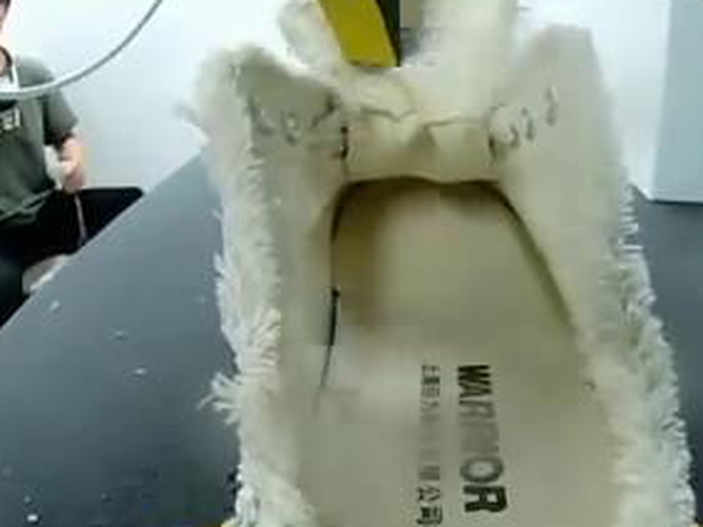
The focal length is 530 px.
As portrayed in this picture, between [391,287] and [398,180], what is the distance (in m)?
0.05

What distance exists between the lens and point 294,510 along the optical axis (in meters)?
0.08

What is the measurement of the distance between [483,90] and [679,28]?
192mm

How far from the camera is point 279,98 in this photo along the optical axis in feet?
0.45

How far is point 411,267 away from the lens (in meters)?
0.16

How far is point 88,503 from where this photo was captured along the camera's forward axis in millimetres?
128

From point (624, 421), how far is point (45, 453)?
0.563 feet

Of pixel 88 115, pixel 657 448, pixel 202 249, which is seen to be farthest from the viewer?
pixel 88 115

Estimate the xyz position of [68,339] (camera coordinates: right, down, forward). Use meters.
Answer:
(-0.131, 0.029, 0.214)

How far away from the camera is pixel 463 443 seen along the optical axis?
11.3 centimetres

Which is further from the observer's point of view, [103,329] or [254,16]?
[254,16]

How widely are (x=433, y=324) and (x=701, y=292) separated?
0.452 ft

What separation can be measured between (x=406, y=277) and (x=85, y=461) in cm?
11.9

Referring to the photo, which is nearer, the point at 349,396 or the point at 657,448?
the point at 657,448

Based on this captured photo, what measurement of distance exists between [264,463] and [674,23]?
0.32m

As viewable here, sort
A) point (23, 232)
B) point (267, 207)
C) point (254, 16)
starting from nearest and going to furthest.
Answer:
point (267, 207)
point (23, 232)
point (254, 16)

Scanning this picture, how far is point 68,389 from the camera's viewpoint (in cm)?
18.0

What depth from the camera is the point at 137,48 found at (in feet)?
4.74

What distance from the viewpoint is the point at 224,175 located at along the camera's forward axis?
11.0 centimetres

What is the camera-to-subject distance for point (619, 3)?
319 millimetres

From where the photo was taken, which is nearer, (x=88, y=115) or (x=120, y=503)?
(x=120, y=503)

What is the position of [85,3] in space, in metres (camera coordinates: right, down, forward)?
(-0.874, -0.830, 1.359)

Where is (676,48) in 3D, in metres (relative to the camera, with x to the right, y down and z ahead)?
(0.186, -0.140, 0.255)
